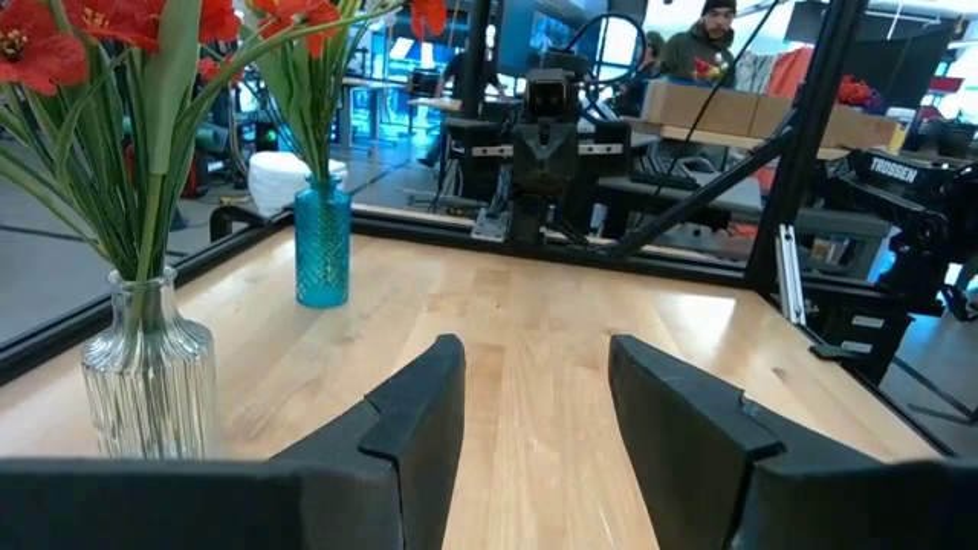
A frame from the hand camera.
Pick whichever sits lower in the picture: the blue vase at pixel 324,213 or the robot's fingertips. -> the robot's fingertips
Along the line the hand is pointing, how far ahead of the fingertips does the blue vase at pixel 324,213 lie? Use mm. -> 385 mm
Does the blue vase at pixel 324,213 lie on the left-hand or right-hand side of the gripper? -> left
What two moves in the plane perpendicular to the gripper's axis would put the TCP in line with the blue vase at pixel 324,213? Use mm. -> 178 mm to the left / 48 mm down
